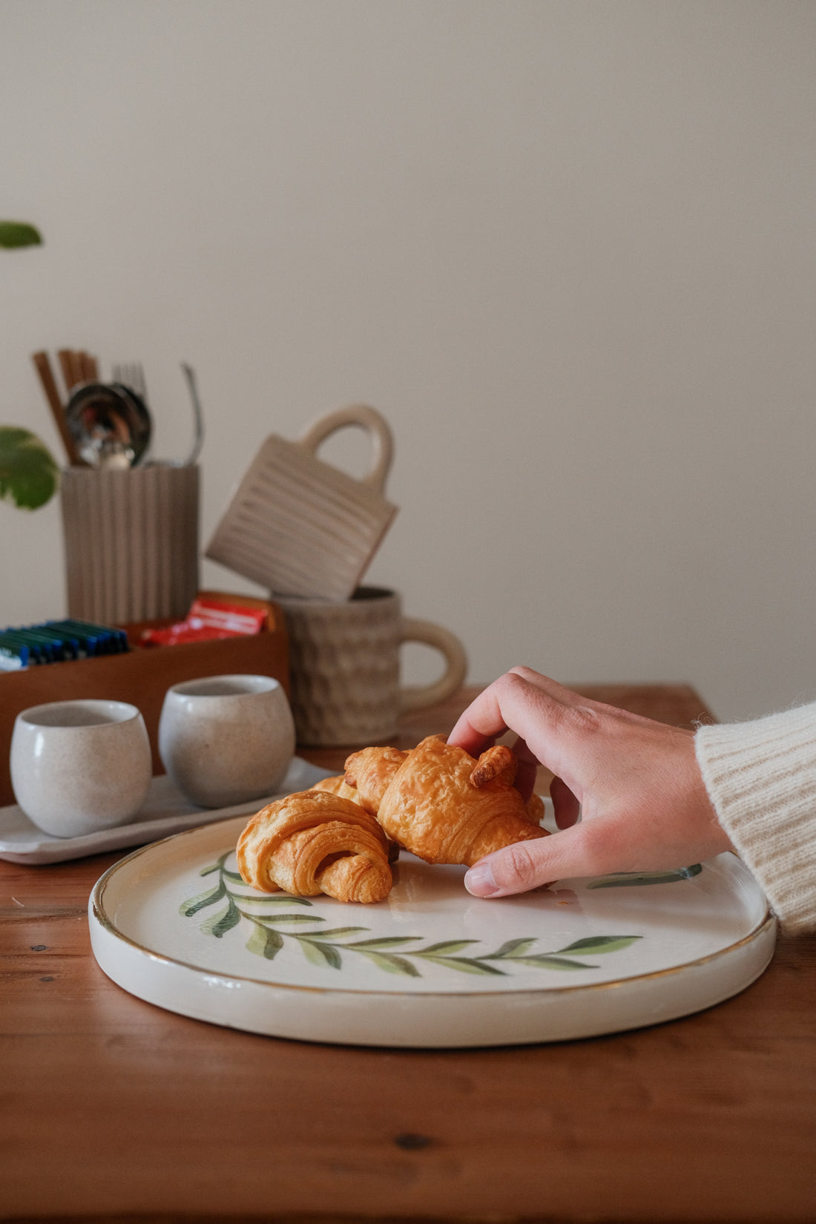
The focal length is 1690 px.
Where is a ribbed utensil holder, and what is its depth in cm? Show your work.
Position in the image: (130, 541)
Edges: (124, 623), (136, 468)
Size in pixels = √((136 - 124)² + (623 - 468)²) = 155 px
Real size ≈ 9.9 cm
Distance from the camera = focal length × real size / size in pixels = 1690 × 9.9 / 155 = 107.9 cm
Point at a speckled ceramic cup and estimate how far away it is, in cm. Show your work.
Position in the image: (359, 668)
Edges: (292, 682), (461, 645)
Size in pixels = √((461 - 292)² + (682 - 645)²) = 173 px
Real size ≈ 11.1 cm
Distance from the camera = focal length × real size / size in pixels = 1690 × 11.1 / 173 = 108.4 cm
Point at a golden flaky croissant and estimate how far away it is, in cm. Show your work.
Position in the image: (446, 800)
Edges: (345, 772), (546, 834)
Size in pixels = √((546 - 345)² + (834 - 772)²) = 210 px
Real size ≈ 9.5 cm
Distance from the camera = focal length × real size / size in pixels = 1690 × 9.5 / 210 = 76.5 cm
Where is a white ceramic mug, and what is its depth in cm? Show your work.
Position in the image: (80, 765)
Edges: (11, 782), (150, 748)
Size in pixels = √((150 - 11)² + (782 - 748)²) = 143 px
Real size ≈ 7.1 cm
Distance from the camera = focal length × real size / size in pixels = 1690 × 7.1 / 143 = 83.9 cm
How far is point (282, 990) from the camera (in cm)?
66.4
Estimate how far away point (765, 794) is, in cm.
72.6
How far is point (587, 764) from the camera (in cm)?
74.7
